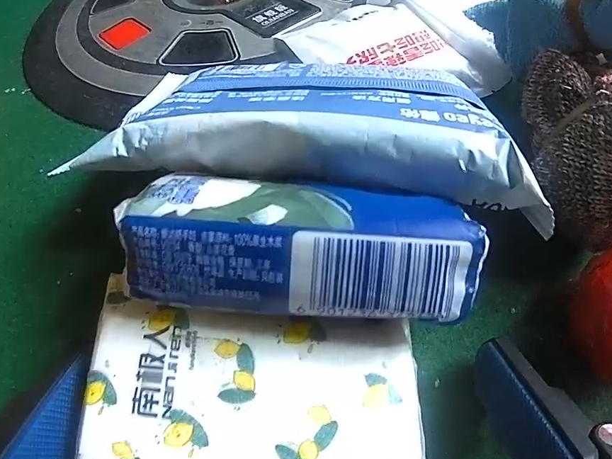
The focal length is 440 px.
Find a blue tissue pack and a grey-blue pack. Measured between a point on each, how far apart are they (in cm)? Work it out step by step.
Blue tissue pack: pixel (306, 250), depth ≈ 8.3 cm
Grey-blue pack: pixel (313, 129), depth ≈ 9.6 cm
Difference in the image plane ≈ 2.6 cm
Depth difference = 9.6 − 8.3 = 1.3 cm
Straight-line distance = √(difference in the image plane² + depth difference²) = √(2.6² + 1.3²) = 2.9 cm
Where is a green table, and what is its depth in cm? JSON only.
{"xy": [30, 246], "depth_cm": 13.2}
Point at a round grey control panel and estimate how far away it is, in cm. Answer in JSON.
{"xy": [207, 9], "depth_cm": 20.9}
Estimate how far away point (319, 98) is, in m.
0.107
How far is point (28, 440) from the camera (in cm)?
6.6
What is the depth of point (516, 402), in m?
0.083
